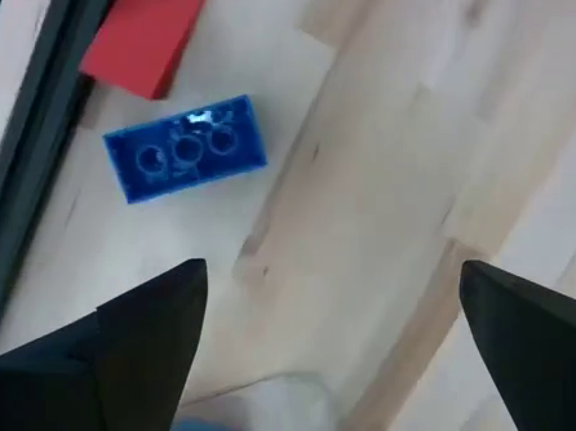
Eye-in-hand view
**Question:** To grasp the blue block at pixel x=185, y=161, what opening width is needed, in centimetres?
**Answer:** Around 3.0 cm across.

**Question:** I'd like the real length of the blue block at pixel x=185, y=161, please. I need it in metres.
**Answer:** About 0.061 m, I think.

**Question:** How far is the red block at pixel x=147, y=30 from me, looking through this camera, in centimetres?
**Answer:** Roughly 16.3 cm from the viewpoint.

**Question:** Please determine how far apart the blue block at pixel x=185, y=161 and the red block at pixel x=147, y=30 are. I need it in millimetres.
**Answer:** ~53 mm

